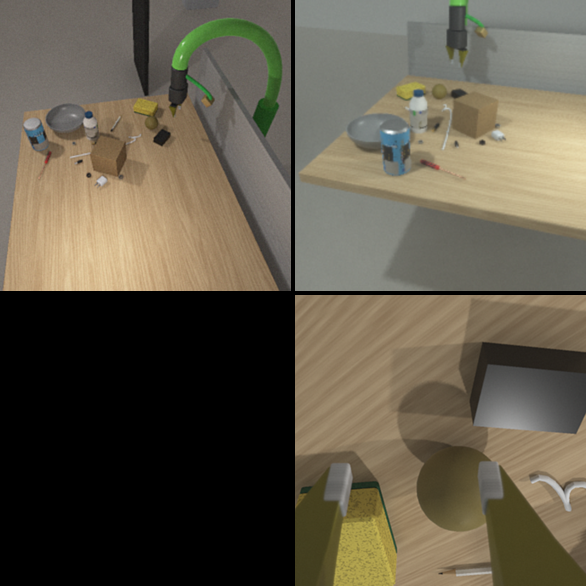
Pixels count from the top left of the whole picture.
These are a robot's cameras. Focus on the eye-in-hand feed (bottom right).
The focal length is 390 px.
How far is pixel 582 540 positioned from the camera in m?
0.36

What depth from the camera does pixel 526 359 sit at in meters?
0.21

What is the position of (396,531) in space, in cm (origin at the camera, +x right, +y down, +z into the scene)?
(-3.8, 7.9, 34.0)

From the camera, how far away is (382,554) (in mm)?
297

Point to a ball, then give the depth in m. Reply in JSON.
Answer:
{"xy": [452, 488], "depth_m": 0.234}

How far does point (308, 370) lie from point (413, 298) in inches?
3.02

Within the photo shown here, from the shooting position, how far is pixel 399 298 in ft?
0.67

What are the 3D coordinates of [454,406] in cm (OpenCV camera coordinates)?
(0.9, -2.2, 25.3)

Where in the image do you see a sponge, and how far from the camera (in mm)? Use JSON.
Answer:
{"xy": [365, 539], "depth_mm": 284}

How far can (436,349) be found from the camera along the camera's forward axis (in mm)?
225

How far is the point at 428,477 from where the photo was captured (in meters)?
0.24

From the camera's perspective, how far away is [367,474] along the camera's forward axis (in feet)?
0.96

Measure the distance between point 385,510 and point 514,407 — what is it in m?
0.15

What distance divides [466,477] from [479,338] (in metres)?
0.08

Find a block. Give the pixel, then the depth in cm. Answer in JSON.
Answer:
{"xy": [533, 387], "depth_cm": 21.5}

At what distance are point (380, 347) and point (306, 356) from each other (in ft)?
0.14

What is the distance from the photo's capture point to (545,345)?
8.90 inches
